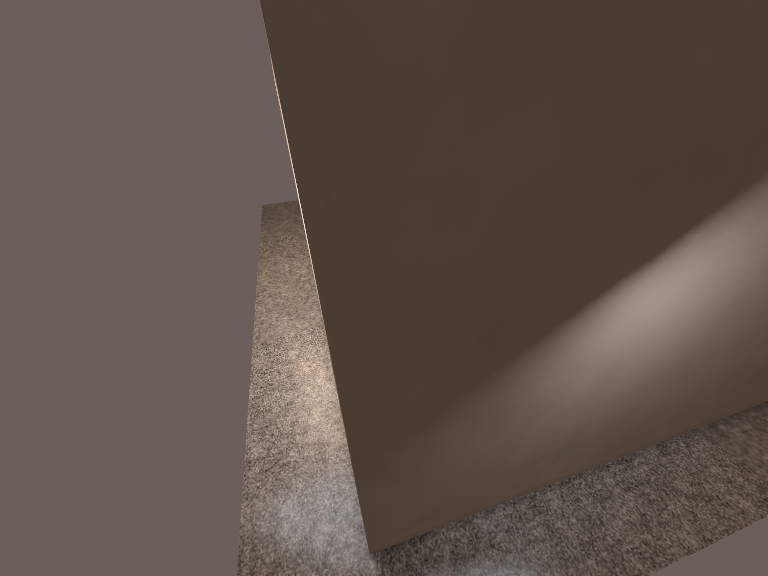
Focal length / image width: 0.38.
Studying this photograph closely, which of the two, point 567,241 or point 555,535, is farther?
point 555,535

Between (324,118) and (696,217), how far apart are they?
3.229 ft

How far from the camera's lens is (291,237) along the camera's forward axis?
4.661 metres

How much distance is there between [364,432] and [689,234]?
107.8 cm

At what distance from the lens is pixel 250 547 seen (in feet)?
5.468

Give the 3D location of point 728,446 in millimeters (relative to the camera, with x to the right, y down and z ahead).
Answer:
(2247, 1034, 2016)

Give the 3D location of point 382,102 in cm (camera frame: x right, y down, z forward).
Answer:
(-0.2, -27.2, 45.3)

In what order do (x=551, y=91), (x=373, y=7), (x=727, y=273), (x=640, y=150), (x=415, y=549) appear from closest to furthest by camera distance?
(x=373, y=7), (x=551, y=91), (x=640, y=150), (x=727, y=273), (x=415, y=549)

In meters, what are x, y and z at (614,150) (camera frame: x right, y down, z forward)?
(0.462, -0.276, 0.619)

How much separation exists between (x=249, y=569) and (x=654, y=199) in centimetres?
229.8

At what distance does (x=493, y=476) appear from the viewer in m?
1.494

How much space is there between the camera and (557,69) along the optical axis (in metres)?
0.498

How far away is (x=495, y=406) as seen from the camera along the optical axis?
1.092 m

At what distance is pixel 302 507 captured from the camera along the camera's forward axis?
1810 mm

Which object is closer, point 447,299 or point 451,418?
point 447,299

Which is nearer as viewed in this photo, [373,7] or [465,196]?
[373,7]

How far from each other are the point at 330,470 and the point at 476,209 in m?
1.968

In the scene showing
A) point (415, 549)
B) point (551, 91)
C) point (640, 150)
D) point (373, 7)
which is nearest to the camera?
point (373, 7)

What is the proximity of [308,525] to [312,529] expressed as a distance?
32 millimetres

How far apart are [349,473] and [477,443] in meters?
1.088

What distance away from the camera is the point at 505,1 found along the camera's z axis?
42.6cm

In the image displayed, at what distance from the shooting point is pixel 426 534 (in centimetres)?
168.9

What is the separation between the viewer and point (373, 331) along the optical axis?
0.712 m
